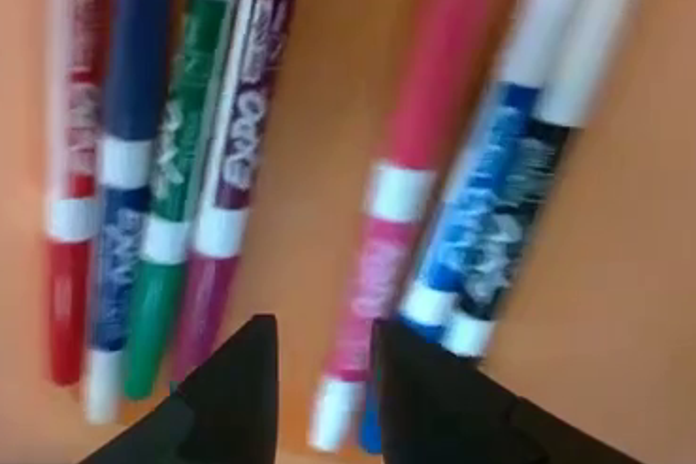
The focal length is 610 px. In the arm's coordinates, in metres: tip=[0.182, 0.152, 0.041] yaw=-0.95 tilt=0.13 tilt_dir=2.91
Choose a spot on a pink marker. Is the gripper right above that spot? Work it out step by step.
Pink marker: at (449, 31)
Where the gripper would land: (339, 254)
Gap right in the image ≈ 0.019 m
Gap up in the image ≈ 0.051 m
Image right, in the arm's axes = (cos(yaw), sin(yaw)) = (cos(-0.95), sin(-0.95)) = (0.582, -0.813)
Image up, in the arm's axes = (-sin(yaw), cos(yaw)) = (0.813, 0.582)
Move = gap right · image right + gap up · image up = 0.019 · (0.582, -0.813) + 0.051 · (0.813, 0.582) = (0.053, 0.014) m
New position = tip + move = (0.182, 0.152) + (0.053, 0.014) = (0.235, 0.166) m
Distance to move = √(0.053² + 0.014²) = 0.055 m
Lined up (within 0.02 m)? 0.055 ≥ 0.02, so no
